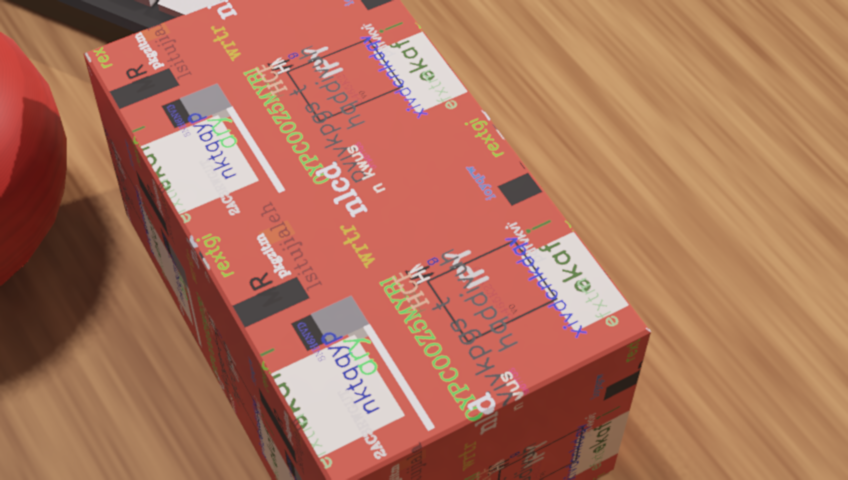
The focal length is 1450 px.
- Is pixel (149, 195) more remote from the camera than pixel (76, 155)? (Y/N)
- N.
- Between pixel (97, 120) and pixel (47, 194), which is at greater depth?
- Pixel (97, 120) is further.
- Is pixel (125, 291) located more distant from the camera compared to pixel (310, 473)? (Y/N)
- Y.
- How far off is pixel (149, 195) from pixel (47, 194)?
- roughly 0.032m
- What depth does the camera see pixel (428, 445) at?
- Around 0.299m.
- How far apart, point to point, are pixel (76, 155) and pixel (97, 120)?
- About 0.014m.
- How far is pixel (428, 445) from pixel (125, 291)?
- 0.134m
